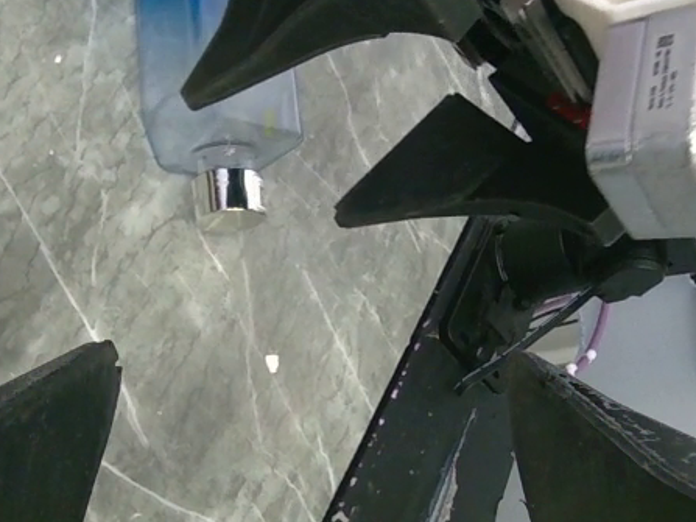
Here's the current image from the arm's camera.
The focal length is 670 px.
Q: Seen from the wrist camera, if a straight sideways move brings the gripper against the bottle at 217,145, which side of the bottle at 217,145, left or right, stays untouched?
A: Left.
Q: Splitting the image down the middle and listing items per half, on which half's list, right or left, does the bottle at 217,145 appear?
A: Left.
